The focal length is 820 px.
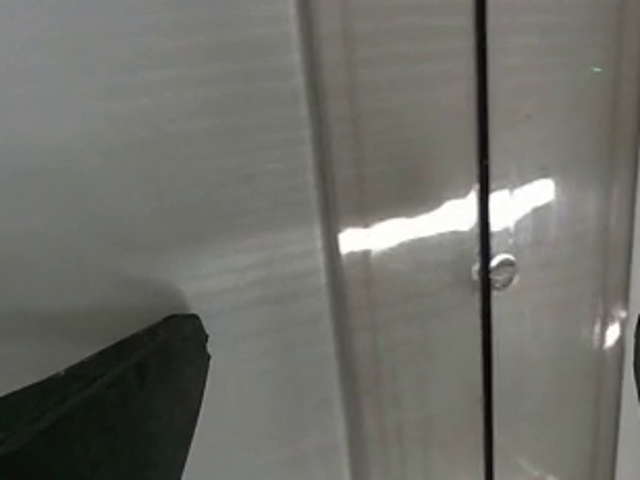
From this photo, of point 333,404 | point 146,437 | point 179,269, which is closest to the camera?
point 146,437

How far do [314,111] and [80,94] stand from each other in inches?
1.53

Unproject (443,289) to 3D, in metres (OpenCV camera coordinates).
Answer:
(0.027, 0.011, 0.173)

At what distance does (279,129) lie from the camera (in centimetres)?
14.6

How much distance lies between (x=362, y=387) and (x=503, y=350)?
36 mm

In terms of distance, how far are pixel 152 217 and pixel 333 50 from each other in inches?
1.67

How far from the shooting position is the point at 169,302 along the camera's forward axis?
152 millimetres

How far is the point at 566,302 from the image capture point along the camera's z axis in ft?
0.614

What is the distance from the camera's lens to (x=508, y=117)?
0.162 meters

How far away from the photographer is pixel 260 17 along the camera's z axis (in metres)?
0.138

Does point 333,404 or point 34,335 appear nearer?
point 34,335

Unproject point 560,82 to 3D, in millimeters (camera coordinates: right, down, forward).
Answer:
(49, -33, 163)

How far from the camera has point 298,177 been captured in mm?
151

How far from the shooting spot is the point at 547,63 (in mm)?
160

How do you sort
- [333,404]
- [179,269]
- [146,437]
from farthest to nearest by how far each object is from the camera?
1. [333,404]
2. [179,269]
3. [146,437]

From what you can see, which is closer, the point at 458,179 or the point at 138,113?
the point at 138,113

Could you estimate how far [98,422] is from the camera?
0.112 meters

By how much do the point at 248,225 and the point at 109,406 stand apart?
47 millimetres

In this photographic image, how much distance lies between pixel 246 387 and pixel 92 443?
0.191 feet

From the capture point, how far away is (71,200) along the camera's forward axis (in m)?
0.139

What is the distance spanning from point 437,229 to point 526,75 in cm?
3.6

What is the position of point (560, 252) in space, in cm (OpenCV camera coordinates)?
(5.5, 0.3, 18.1)

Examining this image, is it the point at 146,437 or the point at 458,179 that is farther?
the point at 458,179
